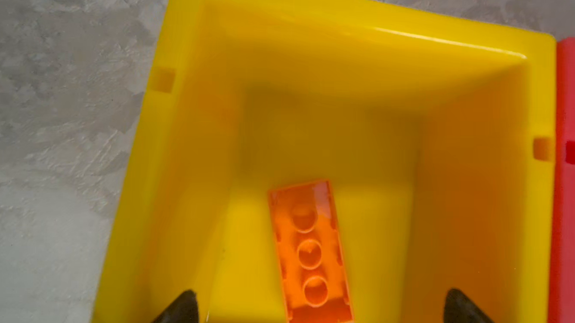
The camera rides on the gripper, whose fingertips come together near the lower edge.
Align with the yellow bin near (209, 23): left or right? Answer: Left, I think.
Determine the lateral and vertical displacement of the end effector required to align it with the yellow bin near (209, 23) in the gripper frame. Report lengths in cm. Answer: Go 3.4cm left and 7.7cm up.
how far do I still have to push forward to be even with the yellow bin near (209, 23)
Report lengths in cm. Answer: 3.7cm in the pointing direction.
